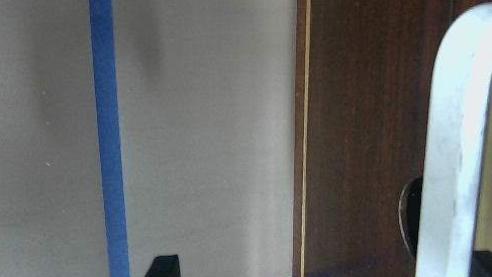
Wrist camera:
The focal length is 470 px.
What lateral correction lines the TCP up with the silver bent handle @ x=453, y=185 (millimetres)? A rough figure will do. Return JSON. Positive means right.

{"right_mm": 31}

How much distance separates the camera from the silver bent handle @ x=453, y=185 (millimetres)? A rough figure will do. Return JSON.

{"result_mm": 118}

Teleop check: in the wrist view, should I jog up or down to line up with the silver bent handle @ x=453, y=185, and how far (millimetres)? A rough figure will do. Return JSON. Count up as positive.

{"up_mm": 39}

